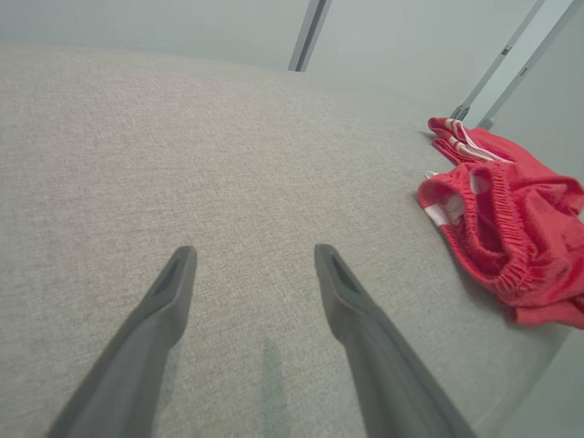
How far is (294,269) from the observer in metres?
0.171

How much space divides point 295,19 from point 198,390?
84.1 cm

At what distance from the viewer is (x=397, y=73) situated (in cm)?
106.5

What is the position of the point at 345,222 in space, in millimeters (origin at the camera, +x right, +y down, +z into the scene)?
(37, 3, 216)

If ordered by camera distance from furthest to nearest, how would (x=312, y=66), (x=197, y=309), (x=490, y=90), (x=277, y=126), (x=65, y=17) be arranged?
(x=490, y=90) > (x=312, y=66) > (x=65, y=17) > (x=277, y=126) > (x=197, y=309)

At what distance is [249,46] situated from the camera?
2.373ft

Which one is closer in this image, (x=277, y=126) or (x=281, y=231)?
(x=281, y=231)

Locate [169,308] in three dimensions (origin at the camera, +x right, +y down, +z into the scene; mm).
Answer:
(-31, 23, 73)

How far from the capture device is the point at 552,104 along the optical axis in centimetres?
110.3

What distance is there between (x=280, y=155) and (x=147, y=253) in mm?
138

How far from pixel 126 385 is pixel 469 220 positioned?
0.251m

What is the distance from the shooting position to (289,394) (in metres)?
0.130

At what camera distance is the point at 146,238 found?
0.477 ft

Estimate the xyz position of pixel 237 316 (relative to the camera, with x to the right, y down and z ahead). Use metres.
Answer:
(-0.026, 0.047, 0.140)

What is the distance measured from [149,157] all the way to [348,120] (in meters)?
0.242

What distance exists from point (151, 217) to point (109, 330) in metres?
0.063

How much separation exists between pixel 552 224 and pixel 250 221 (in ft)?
0.751

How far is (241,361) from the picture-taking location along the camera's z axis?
0.420ft

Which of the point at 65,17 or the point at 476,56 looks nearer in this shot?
the point at 65,17

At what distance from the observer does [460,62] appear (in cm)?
117.4

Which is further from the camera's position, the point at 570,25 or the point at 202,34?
the point at 570,25

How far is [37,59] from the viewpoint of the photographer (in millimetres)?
236

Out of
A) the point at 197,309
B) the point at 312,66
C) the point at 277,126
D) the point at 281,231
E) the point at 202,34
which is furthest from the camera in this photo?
the point at 312,66
